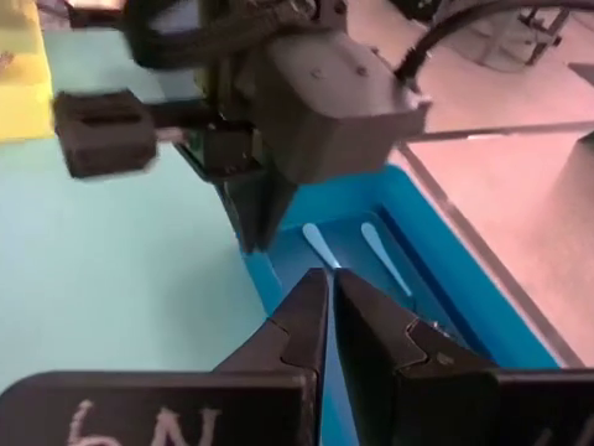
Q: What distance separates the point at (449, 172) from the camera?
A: 201.2cm
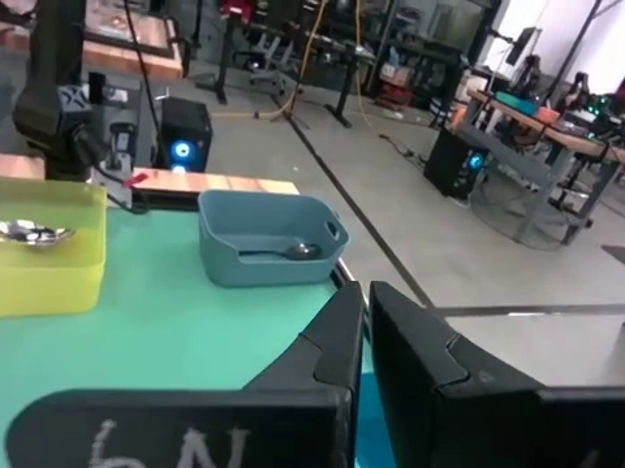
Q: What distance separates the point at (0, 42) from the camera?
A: 131.6cm
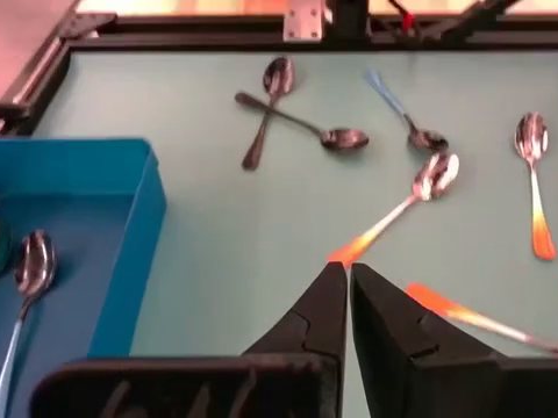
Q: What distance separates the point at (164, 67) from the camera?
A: 49.2cm
